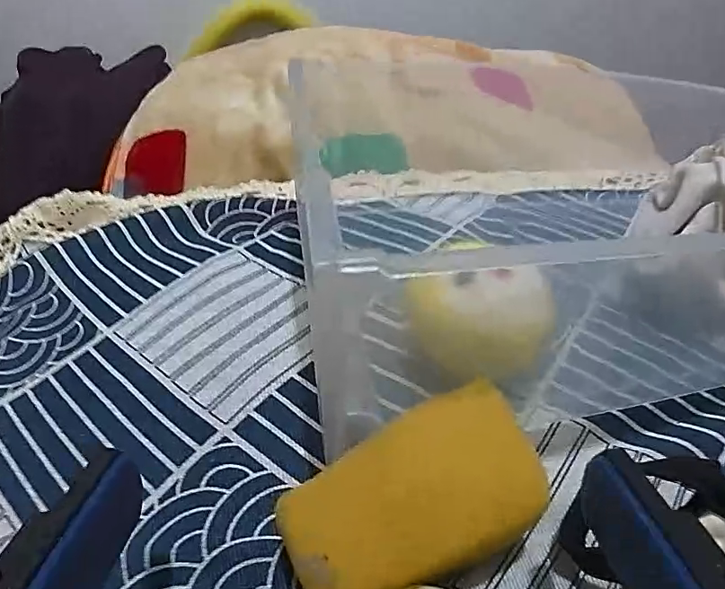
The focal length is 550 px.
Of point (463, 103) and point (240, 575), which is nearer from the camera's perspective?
point (240, 575)

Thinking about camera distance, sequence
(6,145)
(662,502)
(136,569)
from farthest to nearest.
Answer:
(6,145) > (136,569) > (662,502)

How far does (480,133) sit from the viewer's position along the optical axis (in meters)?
0.274

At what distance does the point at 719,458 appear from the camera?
0.510 ft

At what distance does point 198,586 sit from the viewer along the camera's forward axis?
0.128 m

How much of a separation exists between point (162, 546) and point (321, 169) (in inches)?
4.45

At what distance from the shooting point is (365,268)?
0.111 m

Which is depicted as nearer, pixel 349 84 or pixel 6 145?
pixel 349 84

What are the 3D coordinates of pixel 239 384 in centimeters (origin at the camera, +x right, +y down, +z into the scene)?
(-4.2, 3.1, 18.3)

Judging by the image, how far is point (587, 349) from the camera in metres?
0.144

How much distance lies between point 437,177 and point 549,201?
0.204 ft

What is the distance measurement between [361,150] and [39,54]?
2.117ft

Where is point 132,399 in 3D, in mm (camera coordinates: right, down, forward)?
(-79, 36, 177)

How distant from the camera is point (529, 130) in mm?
277

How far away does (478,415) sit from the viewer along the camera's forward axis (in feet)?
0.440

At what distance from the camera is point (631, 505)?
0.281 ft

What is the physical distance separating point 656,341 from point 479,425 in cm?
6.3

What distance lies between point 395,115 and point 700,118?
7.39 inches

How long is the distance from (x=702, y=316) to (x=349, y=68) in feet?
0.577

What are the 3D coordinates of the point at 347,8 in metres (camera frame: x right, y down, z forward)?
(-0.040, -0.757, 1.325)

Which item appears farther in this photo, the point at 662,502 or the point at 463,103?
the point at 463,103

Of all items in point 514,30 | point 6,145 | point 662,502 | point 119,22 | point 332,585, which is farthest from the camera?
point 514,30

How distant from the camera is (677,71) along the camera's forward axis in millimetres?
1525
